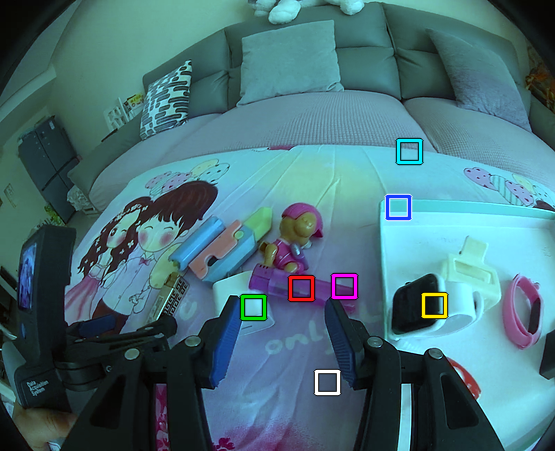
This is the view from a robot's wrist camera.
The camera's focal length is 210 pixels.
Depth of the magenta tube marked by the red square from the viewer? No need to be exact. It's 15 cm away.
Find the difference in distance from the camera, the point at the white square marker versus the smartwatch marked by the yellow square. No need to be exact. By about 4 cm.
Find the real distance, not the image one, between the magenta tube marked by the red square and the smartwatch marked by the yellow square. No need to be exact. 9 cm
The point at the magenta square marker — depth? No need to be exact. Approximately 15 cm.
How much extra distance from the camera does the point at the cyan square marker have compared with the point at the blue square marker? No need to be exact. About 10 cm.
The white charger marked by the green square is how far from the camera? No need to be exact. Depth: 15 cm.
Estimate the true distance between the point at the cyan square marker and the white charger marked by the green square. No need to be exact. It's about 32 cm.
